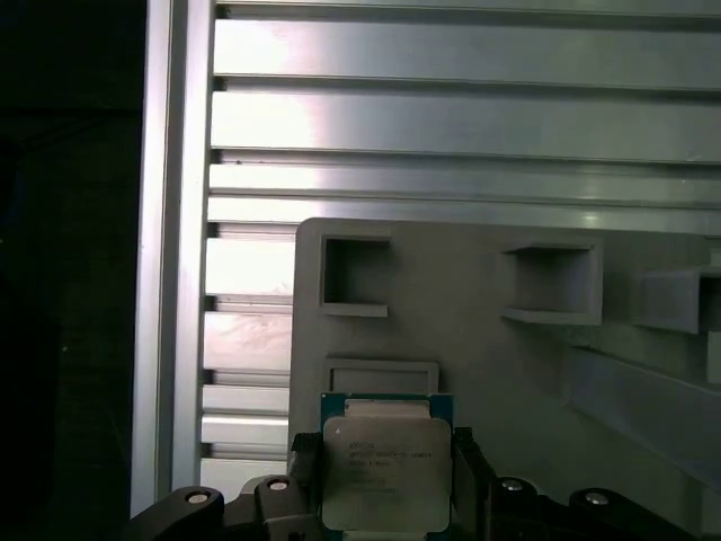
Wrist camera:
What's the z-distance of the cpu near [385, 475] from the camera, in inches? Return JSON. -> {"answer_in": 6}
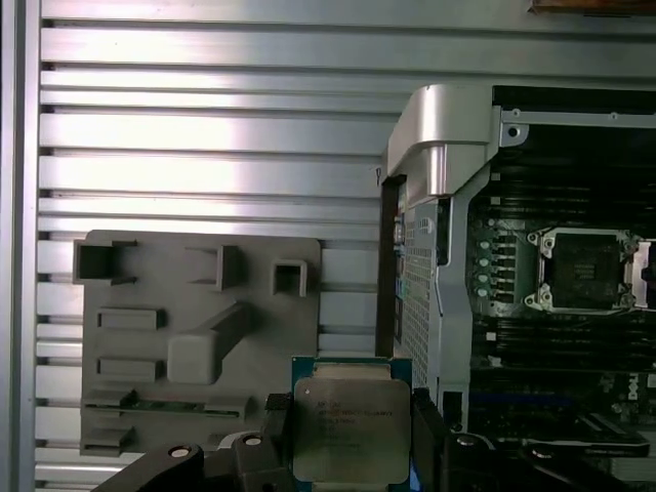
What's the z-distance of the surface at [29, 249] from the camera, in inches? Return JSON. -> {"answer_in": 15}
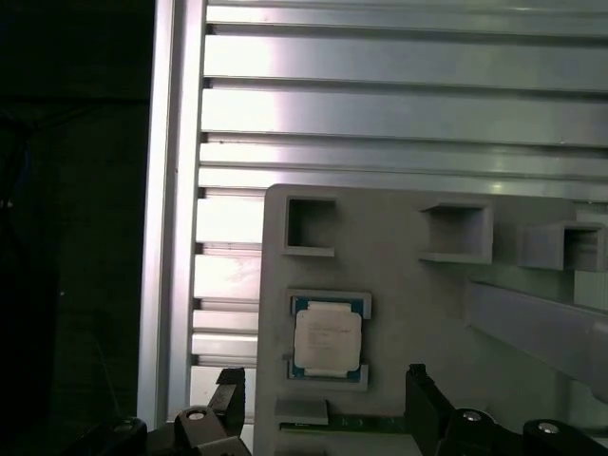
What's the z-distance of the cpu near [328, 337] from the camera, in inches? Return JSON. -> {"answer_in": 10}
